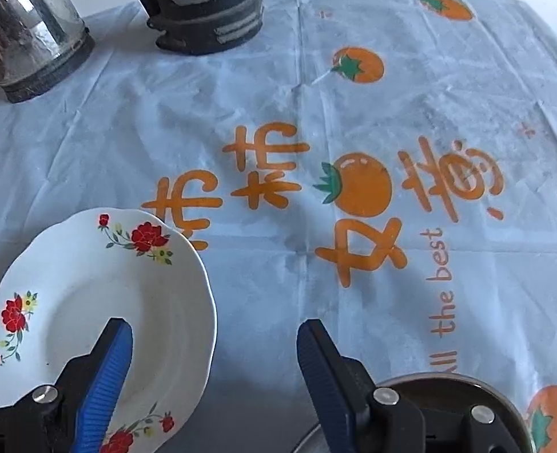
[request] The surface at x=94, y=51 is how far from the camera? Tell me briefly.
[reply] 40.7 centimetres from the camera.
[request] please estimate depth for the surface at x=60, y=393
Tell me briefly.
[reply] 6.5 centimetres.
[request] Checking: how far is the surface at x=330, y=15 from my camera right now? Tell me briefly.
[reply] Approximately 37.7 centimetres.
